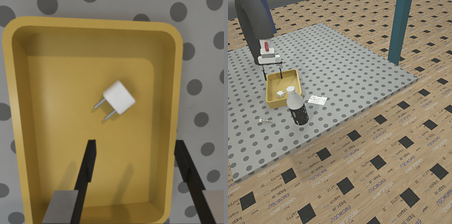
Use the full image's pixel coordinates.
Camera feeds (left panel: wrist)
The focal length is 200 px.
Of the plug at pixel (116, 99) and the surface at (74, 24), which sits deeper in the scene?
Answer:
The plug at pixel (116, 99).
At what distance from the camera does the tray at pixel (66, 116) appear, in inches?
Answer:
9.7 inches.
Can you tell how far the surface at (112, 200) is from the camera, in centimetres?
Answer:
28.0 centimetres.
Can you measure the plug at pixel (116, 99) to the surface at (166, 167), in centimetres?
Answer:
10.2 centimetres.
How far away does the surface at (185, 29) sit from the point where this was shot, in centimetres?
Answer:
23.5 centimetres.
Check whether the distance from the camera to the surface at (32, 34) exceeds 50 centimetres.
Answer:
No.
